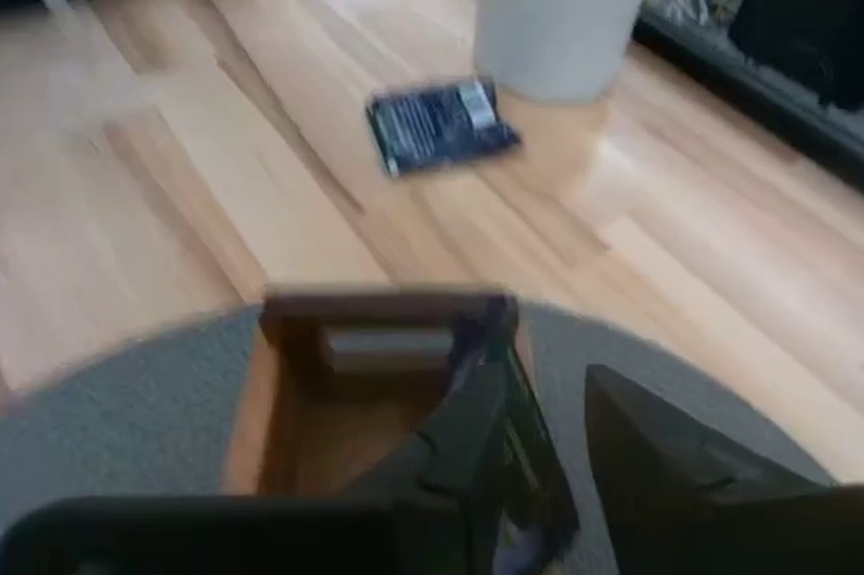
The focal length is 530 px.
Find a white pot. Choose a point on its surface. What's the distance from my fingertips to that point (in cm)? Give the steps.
Where the fingertips would meet: pixel (552, 387), depth ≈ 10.9 cm
White pot: pixel (548, 41), depth ≈ 28.8 cm
Forward = object depth − fingertip depth = 28.8 − 10.9 = 17.9 cm
Right of the fingertips ≈ 1.6 cm
Down from the fingertips ≈ -15.8 cm
Distance = √(forward² + right² + down²) = √(17.9² + 1.6² + (-15.8)²) = 23.9 cm
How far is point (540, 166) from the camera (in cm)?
28.3
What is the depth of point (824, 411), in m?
0.21
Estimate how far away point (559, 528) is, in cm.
11.2
